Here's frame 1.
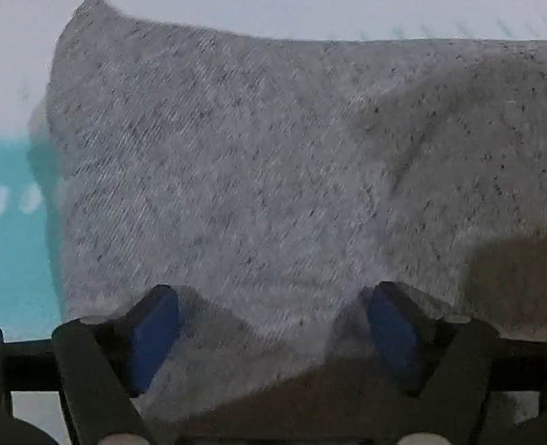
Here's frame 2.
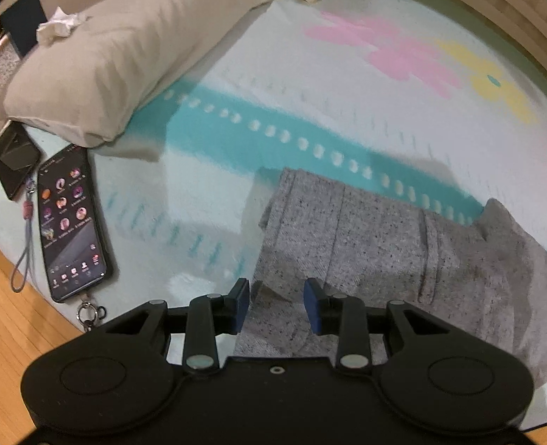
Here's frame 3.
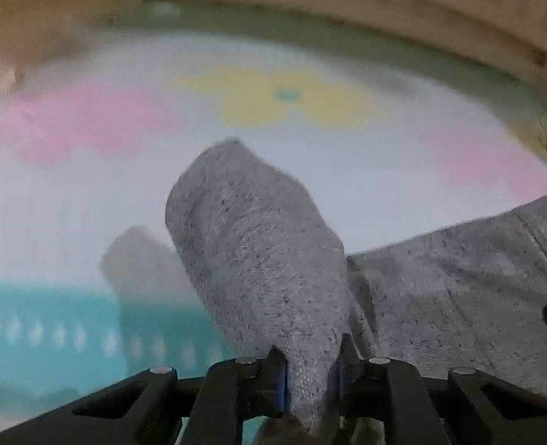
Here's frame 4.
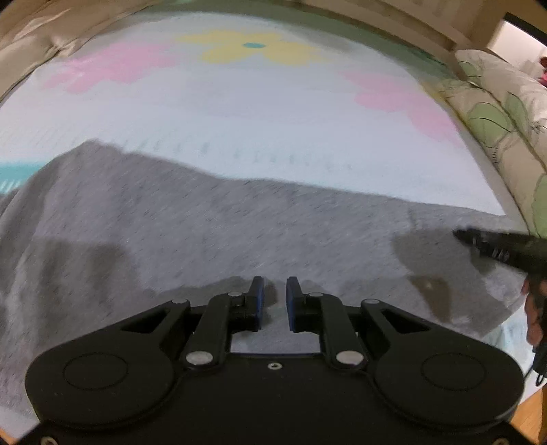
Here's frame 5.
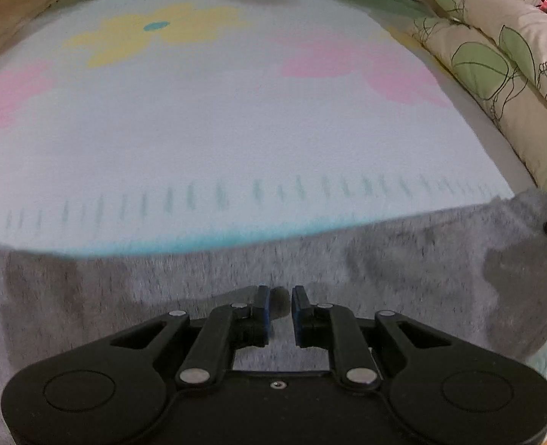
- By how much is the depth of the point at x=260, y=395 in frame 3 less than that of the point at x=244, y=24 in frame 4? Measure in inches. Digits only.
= 14.9
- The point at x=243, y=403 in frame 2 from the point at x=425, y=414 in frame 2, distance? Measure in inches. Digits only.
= 1.5
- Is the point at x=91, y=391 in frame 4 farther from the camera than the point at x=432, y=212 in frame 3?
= No
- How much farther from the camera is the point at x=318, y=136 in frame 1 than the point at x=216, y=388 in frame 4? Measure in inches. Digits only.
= 5.5
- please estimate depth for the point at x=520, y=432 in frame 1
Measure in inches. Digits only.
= 2.4
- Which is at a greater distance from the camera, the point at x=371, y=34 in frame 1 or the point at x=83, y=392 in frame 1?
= point at x=371, y=34 in frame 1
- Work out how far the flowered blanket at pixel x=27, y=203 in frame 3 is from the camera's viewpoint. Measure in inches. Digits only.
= 12.7
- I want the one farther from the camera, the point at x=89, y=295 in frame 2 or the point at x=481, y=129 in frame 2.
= point at x=481, y=129 in frame 2
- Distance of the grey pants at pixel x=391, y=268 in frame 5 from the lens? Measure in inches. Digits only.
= 6.9
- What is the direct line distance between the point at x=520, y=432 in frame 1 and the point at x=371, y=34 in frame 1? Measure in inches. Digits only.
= 9.9
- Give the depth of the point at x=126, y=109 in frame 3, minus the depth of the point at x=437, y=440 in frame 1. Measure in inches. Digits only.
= 16.5
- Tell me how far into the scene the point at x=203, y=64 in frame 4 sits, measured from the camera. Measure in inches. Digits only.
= 13.3
